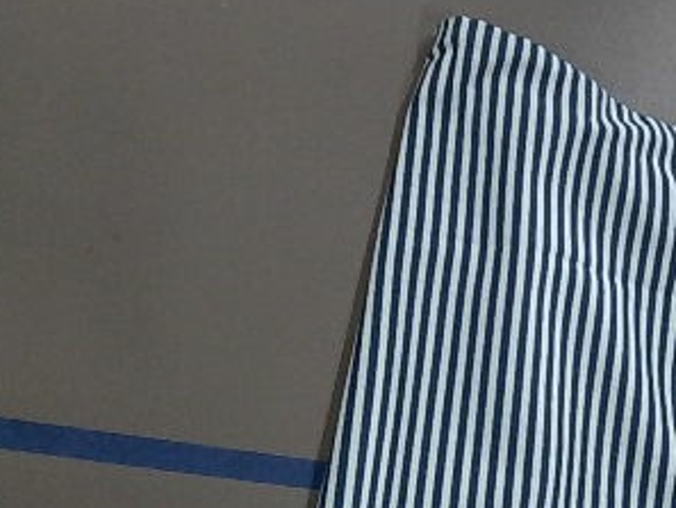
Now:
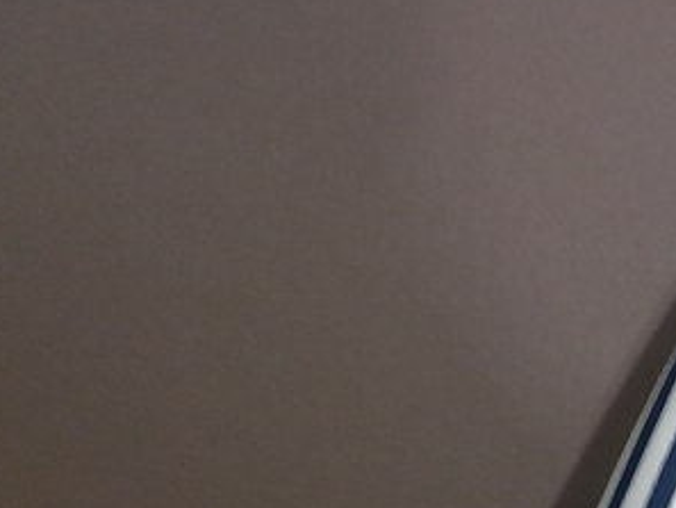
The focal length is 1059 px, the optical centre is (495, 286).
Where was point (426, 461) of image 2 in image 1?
out of view
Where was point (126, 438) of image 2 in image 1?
out of view
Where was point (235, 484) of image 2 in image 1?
out of view
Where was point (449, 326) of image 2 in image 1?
out of view
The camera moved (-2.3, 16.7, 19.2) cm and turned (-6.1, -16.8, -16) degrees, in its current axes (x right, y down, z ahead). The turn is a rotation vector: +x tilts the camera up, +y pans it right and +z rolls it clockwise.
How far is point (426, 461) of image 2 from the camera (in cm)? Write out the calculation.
In image 1: out of view, so can't triangulate
Depth ≈ 16.2 cm
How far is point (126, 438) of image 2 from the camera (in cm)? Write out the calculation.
In image 1: out of view, so can't triangulate
Depth ≈ 16.1 cm
